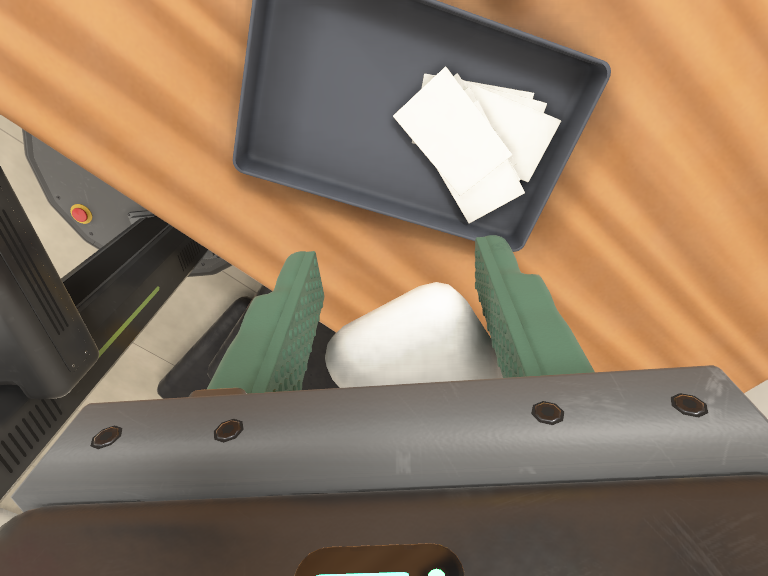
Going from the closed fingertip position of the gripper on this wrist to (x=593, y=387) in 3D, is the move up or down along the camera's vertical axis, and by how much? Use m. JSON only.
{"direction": "down", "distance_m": 0.023}

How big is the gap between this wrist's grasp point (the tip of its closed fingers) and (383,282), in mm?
298

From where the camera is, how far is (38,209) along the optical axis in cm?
130.2

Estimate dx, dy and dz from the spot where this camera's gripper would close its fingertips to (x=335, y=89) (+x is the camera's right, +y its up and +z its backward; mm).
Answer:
(-44, 155, -204)

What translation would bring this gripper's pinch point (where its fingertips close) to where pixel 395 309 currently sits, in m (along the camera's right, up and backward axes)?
(-0.001, -0.014, 0.031)

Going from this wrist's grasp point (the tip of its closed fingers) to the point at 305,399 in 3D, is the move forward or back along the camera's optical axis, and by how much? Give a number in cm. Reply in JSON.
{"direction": "back", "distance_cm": 8.7}

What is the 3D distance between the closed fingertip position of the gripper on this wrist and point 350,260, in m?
0.29

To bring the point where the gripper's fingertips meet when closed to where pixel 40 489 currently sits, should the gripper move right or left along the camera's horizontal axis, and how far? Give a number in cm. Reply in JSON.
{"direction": "left", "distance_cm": 5.5}

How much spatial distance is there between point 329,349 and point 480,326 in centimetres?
4.7

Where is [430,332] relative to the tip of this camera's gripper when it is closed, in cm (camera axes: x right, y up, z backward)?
(0.8, -2.0, 3.7)

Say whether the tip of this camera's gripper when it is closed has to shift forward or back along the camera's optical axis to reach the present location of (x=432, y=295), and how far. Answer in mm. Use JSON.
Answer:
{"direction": "back", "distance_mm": 35}

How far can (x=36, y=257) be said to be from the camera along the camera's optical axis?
50.5 centimetres

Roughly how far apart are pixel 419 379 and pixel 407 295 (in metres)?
0.03

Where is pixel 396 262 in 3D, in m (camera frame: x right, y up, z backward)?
(0.013, 0.026, -0.450)

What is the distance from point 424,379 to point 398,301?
0.03 m

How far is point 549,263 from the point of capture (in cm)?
44.6

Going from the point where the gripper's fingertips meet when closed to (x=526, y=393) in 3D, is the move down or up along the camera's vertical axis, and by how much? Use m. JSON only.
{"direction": "down", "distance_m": 0.024}

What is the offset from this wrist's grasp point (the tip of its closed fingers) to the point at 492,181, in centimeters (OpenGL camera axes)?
(9.0, 8.5, -22.7)

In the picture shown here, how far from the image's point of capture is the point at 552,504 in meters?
0.06

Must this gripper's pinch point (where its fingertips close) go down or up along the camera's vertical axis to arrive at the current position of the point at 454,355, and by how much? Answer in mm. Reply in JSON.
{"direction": "down", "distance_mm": 27}
